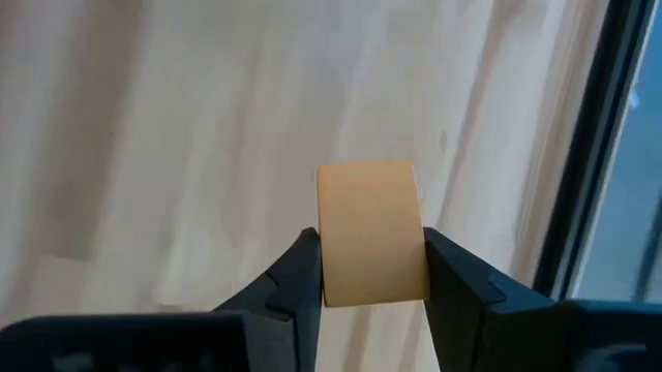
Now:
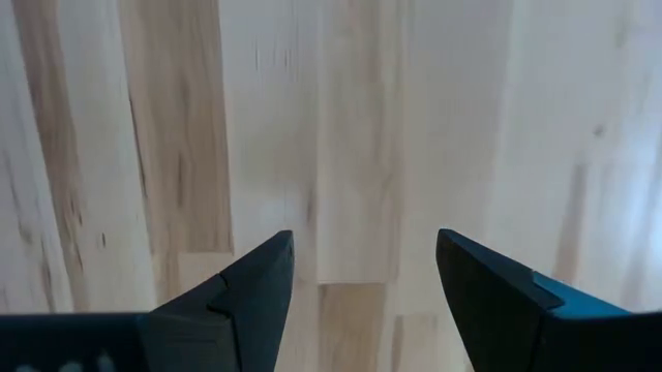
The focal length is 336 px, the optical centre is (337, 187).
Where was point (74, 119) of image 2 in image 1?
out of view
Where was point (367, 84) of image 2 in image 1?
[231, 155]
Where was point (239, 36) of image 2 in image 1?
[141, 100]
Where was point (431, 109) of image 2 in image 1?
[276, 183]
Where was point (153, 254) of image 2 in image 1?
[13, 252]
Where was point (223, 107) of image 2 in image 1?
[115, 147]
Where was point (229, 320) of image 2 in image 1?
on the gripper
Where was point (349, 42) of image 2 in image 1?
[223, 124]
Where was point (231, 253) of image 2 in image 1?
[88, 264]
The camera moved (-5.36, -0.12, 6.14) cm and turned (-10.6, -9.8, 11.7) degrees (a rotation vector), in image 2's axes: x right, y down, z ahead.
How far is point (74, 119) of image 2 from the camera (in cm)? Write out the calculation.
In image 1: out of view, so can't triangulate
Depth by eye: about 15.8 cm
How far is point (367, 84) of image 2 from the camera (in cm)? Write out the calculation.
In image 1: (231, 155)
Lens distortion: small
With the camera's turn undone = (231, 155) rotated by (10.6, 9.8, -11.7) degrees = (279, 110)
Disparity in x = 279 - 367 = -88 px
Pixels from centre = 279 - 337 = -58 px
Depth = (focal length * move right - pixels from centre * move ahead) / disparity = (336 * (-5.36) - (-58) * 6.14) / (-88) = (-1800.96 - (-356.12)) / (-88) = -1444.84 / (-88) = 16.4 cm
